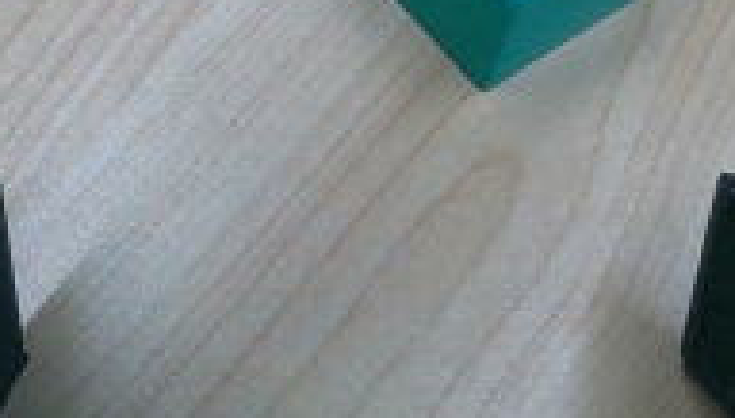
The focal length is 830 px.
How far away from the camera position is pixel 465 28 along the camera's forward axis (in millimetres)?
114

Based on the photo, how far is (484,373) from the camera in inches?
3.99

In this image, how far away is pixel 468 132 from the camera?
0.381 feet

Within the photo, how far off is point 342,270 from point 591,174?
0.037m

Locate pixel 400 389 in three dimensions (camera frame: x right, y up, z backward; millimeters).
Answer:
(4, -22, -100)

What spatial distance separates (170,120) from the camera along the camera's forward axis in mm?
113

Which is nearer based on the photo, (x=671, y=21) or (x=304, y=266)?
(x=304, y=266)

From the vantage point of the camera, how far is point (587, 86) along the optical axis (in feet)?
0.398

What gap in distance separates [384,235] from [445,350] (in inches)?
0.66

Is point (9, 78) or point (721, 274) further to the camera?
point (9, 78)

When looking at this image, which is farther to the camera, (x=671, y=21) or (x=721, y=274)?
(x=671, y=21)

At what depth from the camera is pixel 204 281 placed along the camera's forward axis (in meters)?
0.103

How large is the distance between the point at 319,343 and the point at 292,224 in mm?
16

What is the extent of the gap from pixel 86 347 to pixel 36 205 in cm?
2.1

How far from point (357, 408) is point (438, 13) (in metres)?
0.055

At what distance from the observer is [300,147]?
0.113 meters

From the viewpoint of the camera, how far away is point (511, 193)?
113mm

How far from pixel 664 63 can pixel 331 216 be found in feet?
0.178

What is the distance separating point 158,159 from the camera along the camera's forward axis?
4.33 inches

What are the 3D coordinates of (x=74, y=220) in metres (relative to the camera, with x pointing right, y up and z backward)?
(-0.038, -0.001, -0.105)

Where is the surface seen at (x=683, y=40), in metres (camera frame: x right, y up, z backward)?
(0.046, 0.024, -0.126)
